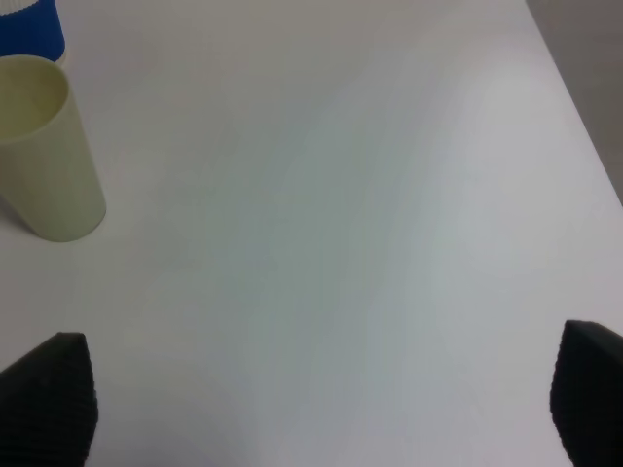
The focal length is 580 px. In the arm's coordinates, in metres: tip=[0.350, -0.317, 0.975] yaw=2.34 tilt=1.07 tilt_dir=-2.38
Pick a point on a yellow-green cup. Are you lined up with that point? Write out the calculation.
Yellow-green cup: pixel (44, 157)
Spot straight below the gripper: below the image
Error right in the image: about -0.149 m
Error up in the image: about 0.190 m
Image right, in the arm's axes = (cos(yaw), sin(yaw)) = (cos(2.34), sin(2.34)) = (-0.696, 0.718)
Image up, in the arm's axes = (-sin(yaw), cos(yaw)) = (-0.718, -0.696)
Move = error right * image right + error up * image up = -0.149 * (-0.696, 0.718) + 0.190 * (-0.718, -0.696) = (-0.033, -0.239) m
New position = tip + move = (0.350, -0.317) + (-0.033, -0.239) = (0.317, -0.556) m
Length of the move = sqrt((-0.033)^2 + (-0.239)^2) = 0.241 m
Lined up (within 0.02 m)? 0.241 >= 0.02, so no
